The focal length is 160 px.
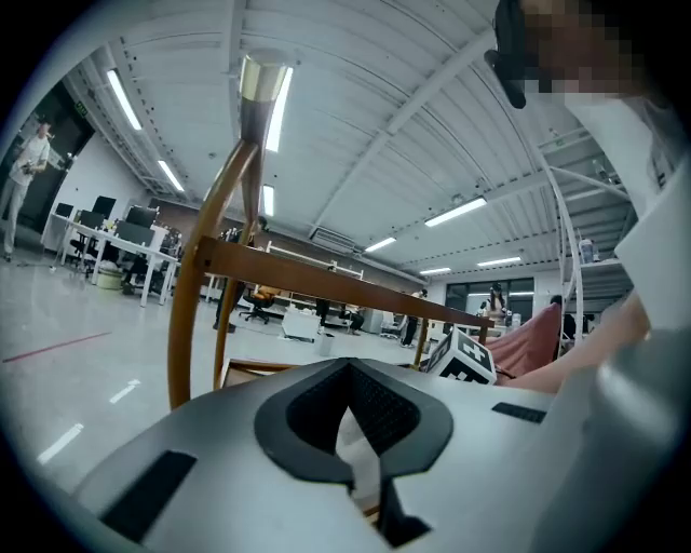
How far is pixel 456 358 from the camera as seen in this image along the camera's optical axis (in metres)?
0.140

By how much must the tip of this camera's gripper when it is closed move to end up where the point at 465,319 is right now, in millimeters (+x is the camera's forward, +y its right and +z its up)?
(137, 208, -19)

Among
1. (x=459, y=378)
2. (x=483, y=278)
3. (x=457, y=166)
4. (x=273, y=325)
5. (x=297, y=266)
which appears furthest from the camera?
(x=483, y=278)

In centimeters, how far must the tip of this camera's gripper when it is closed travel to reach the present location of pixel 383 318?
550.1

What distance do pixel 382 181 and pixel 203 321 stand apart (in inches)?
144.51

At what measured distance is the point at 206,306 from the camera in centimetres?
294.1

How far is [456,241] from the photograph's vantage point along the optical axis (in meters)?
3.783

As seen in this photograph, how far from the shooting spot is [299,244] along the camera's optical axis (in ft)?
16.517

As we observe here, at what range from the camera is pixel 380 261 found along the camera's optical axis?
546.4 centimetres

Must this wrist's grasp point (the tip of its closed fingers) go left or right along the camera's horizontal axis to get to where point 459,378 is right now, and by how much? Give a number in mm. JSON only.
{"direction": "right", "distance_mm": 116}

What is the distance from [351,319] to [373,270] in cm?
187.5

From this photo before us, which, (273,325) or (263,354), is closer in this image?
(263,354)

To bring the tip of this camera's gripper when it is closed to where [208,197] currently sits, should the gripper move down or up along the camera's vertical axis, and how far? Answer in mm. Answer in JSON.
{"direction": "up", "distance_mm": 122}

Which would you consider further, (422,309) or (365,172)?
(365,172)

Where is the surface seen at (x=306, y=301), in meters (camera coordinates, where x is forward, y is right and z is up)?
(4.601, -1.102, -0.677)

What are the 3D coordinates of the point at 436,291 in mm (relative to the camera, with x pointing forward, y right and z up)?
(5053, 3100, -426)

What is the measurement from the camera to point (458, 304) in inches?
182.35

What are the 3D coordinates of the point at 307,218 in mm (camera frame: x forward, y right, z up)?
(4385, -1048, 1685)

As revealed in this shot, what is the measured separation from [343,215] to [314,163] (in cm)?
159.7

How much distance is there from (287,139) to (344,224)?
2.577m

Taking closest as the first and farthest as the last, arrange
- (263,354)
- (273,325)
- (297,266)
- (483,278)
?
(297,266)
(263,354)
(273,325)
(483,278)

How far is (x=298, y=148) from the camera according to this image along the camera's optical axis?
2.161 meters

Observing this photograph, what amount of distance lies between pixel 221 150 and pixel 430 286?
261.29 inches

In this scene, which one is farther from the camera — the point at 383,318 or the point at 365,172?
the point at 383,318

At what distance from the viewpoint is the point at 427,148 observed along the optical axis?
5.764 feet

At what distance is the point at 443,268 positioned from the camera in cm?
466.2

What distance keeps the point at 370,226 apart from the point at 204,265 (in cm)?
438.2
